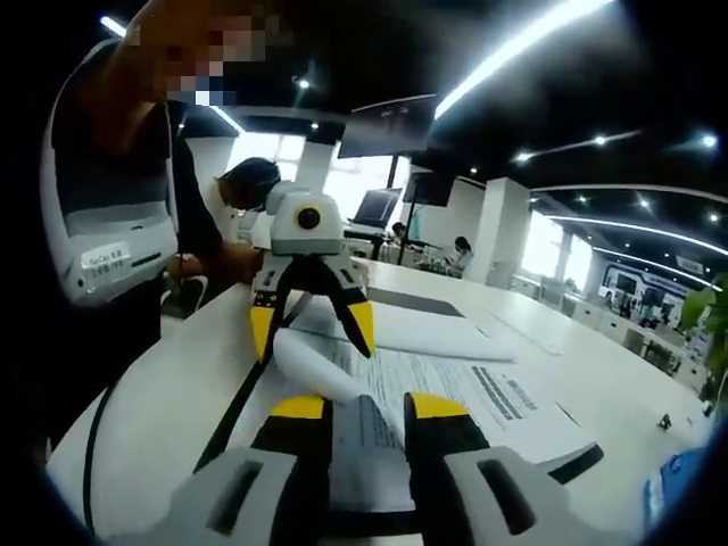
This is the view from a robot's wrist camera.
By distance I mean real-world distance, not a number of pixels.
Query: Could you work out the distance between the spot at (451, 170) and the spot at (531, 113)?
Result: 8.5 ft
Query: Could you work out the distance between the spot at (513, 116) and the spot at (493, 330)?
Result: 11.0 ft
Query: Could you work out the distance between the spot at (506, 236) and the spot at (538, 140)?
Result: 6.6 ft
Query: Camera distance of the spot at (513, 116)?
Result: 7.2 ft
Query: Is it the spot at (531, 113) or the spot at (493, 330) that's farther from the camera?
Result: the spot at (531, 113)
Query: What depth does the camera see the spot at (451, 170) at?
Result: 14.8 ft
Query: Which is nearest the camera out of the spot at (538, 140) and the spot at (506, 236)?
Result: the spot at (538, 140)
